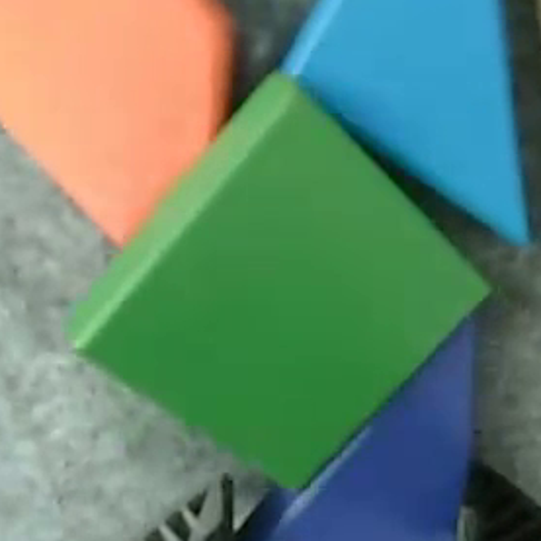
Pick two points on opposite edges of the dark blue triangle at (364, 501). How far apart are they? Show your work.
Real span ≈ 2.5 cm
Opposite edges: (270, 499), (460, 505)
Span in pixels = √((460 - 270)² + (505 - 499)²) = 190 px
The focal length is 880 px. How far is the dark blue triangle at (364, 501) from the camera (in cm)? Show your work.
Depth = focal length × real span / span in pixels = 880 × 2.5 / 190 = 11.6 cm
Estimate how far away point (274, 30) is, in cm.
9.8
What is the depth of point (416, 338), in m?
0.100
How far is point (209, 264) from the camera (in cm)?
9.3
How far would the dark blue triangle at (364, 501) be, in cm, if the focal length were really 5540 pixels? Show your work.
Depth = focal length × real span / span in pixels = 5540 × 2.5 / 190 = 72.9 cm
